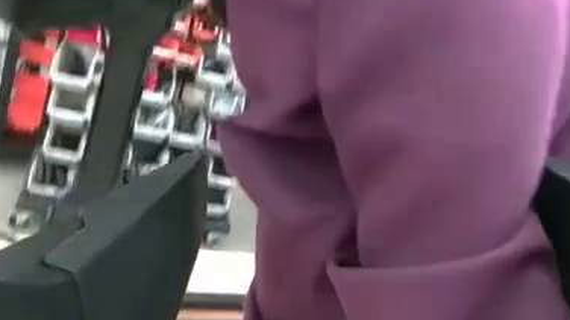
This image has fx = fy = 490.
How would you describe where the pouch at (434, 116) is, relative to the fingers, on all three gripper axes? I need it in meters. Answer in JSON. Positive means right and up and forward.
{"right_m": 0.009, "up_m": 0.023, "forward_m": -0.022}
